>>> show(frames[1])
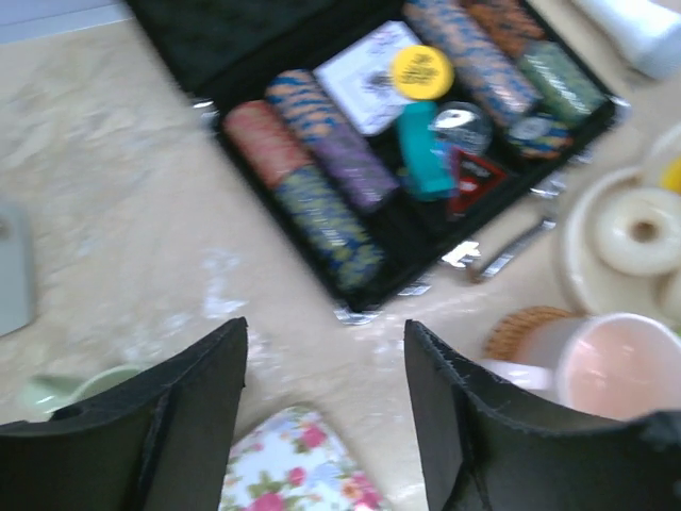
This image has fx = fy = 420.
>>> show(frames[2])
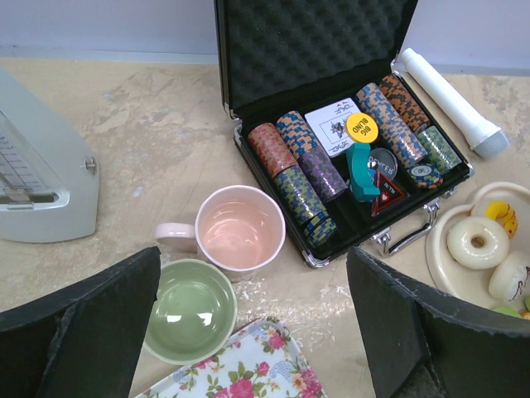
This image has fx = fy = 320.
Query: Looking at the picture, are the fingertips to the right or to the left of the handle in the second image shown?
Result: Right
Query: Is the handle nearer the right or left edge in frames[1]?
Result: Right
